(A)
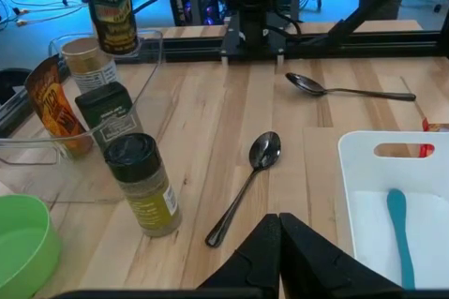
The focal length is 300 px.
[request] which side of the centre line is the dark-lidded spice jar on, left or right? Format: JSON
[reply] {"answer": "left"}
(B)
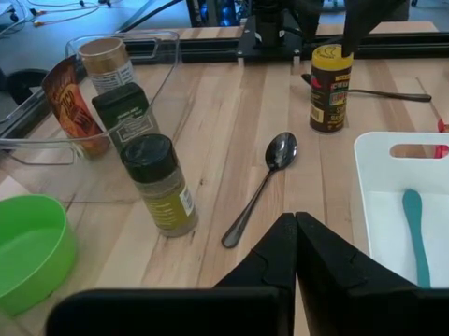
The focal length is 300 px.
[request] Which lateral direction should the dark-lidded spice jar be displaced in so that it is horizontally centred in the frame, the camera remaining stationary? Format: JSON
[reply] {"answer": "right"}
